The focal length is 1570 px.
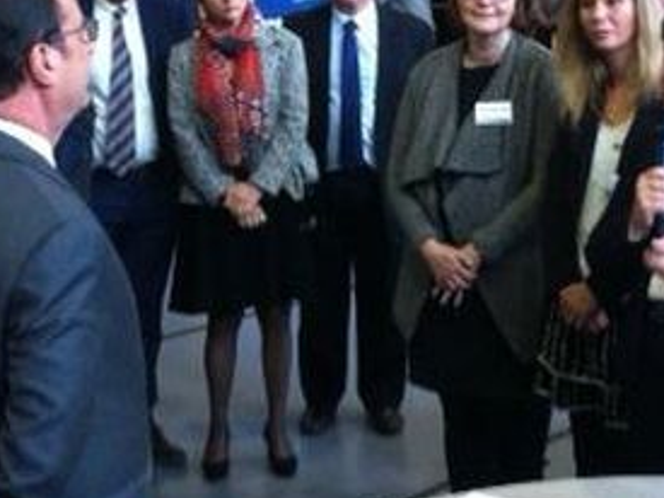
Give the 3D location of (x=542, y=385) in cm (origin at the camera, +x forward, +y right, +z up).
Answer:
(369, 50, -32)

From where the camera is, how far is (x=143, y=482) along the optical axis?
2252mm

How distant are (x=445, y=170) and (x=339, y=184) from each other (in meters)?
0.99

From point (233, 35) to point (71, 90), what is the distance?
235cm

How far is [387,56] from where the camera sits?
15.7 feet

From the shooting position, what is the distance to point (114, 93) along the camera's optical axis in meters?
4.56

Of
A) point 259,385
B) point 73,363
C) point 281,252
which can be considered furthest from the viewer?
point 259,385

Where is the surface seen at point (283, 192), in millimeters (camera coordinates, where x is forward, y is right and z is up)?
(4629, -140, 166)

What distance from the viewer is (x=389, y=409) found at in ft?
16.4

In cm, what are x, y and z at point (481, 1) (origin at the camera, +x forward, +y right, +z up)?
(378, 36, 60)

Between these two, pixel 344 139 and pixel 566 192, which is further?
pixel 344 139

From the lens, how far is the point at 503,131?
149 inches

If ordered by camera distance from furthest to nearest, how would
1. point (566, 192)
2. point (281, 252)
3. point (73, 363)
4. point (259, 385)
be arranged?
point (259, 385), point (281, 252), point (566, 192), point (73, 363)

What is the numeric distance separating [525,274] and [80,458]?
1829 mm

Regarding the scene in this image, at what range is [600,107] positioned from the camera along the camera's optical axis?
356 cm

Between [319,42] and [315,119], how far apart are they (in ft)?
0.77

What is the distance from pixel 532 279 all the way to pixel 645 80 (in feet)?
1.88

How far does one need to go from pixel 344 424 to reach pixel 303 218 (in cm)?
76

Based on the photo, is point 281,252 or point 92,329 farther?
point 281,252

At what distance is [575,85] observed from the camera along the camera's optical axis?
11.8ft

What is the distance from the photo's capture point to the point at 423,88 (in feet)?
12.8

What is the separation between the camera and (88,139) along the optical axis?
4216 millimetres

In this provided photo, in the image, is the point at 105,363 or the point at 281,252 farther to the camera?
the point at 281,252
